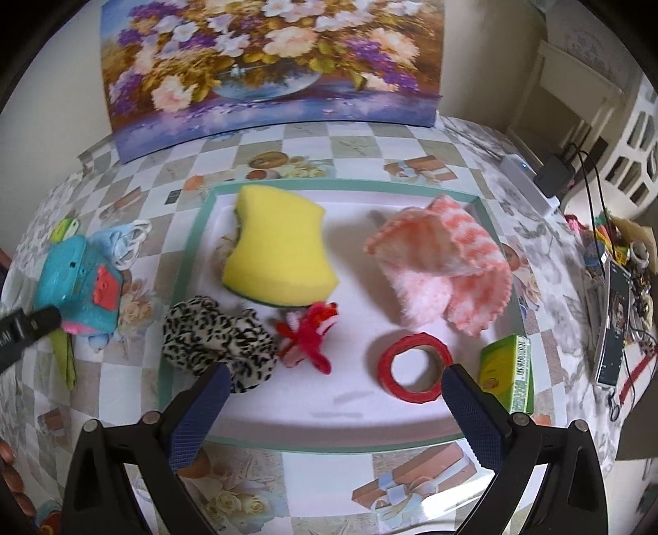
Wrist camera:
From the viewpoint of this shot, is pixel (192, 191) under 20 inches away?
yep
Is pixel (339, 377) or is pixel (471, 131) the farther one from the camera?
pixel (471, 131)
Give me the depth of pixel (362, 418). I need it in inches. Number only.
6.6
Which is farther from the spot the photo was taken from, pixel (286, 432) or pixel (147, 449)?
pixel (286, 432)
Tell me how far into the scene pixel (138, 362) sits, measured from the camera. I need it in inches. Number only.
7.0
